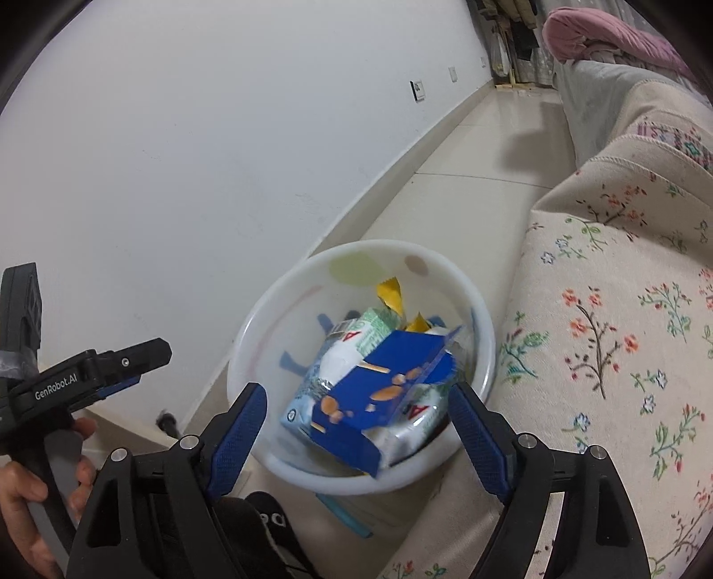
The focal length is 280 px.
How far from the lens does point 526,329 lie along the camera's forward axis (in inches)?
4.66

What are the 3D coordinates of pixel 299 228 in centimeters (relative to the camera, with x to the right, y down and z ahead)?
(-13.1, -19.1, 58.6)

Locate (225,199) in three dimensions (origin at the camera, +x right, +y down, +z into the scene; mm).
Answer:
(-243, -208, 430)

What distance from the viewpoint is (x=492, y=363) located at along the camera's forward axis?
4.97 inches

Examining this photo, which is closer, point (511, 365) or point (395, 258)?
point (511, 365)

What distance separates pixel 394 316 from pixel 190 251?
391 millimetres

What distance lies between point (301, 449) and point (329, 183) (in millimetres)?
597

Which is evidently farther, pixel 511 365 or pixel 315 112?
pixel 315 112

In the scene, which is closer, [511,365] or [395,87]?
[511,365]

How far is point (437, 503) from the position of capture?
0.100 meters

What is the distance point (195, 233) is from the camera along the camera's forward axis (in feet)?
1.333

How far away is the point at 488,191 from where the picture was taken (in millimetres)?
690

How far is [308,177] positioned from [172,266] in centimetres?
35.0

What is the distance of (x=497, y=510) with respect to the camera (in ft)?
0.247

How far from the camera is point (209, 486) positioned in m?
0.056

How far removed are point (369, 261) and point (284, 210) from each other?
41.1cm

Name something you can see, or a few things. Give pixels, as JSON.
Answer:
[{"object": "floral-covered sofa", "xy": [624, 334]}, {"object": "blue snack box", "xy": [378, 400]}, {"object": "white plastic bin", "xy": [362, 481]}]

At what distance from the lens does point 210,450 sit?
66mm
